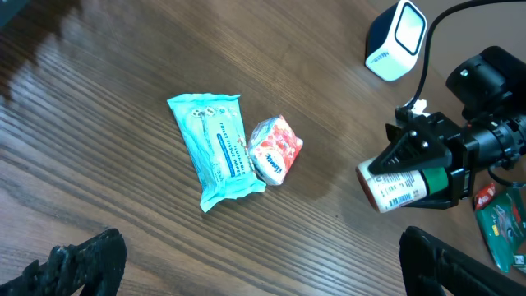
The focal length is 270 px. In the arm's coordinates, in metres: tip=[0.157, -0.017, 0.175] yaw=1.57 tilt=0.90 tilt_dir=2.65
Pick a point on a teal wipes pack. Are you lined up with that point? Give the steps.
Teal wipes pack: pixel (207, 113)
Going straight down, the gripper lands at: (156, 235)
Offset right in the picture ≈ 0.031 m
Offset up in the picture ≈ 0.125 m
Picture right, in the arm's axes = (cos(yaw), sin(yaw)) = (cos(1.57), sin(1.57)) = (0.001, 1.000)
Picture up, in the arm's axes = (-sin(yaw), cos(yaw)) = (-1.000, 0.001)
Move = offset right × picture right + offset up × picture up = 0.031 × (0.001, 1.000) + 0.125 × (-1.000, 0.001) = (-0.125, 0.031) m
New position = tip + move = (0.157, -0.017) + (-0.125, 0.031) = (0.032, 0.014) m
Length of the move = √((-0.125)² + 0.031²) = 0.129 m
Lined up (within 0.02 m)? 0.129 ≥ 0.02, so no
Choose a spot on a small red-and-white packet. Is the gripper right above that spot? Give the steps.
Small red-and-white packet: pixel (274, 144)
Going straight down, the gripper lands at: (156, 235)
Offset right in the picture ≈ 0.114 m
Offset up in the picture ≈ 0.104 m
Picture right, in the arm's axes = (cos(yaw), sin(yaw)) = (cos(1.57), sin(1.57)) = (0.001, 1.000)
Picture up, in the arm's axes = (-sin(yaw), cos(yaw)) = (-1.000, 0.001)
Move = offset right × picture right + offset up × picture up = 0.114 × (0.001, 1.000) + 0.104 × (-1.000, 0.001) = (-0.104, 0.114) m
New position = tip + move = (0.157, -0.017) + (-0.104, 0.114) = (0.053, 0.097) m
Length of the move = √((-0.104)² + 0.114²) = 0.154 m
Lined up (within 0.02 m)? 0.154 ≥ 0.02, so no
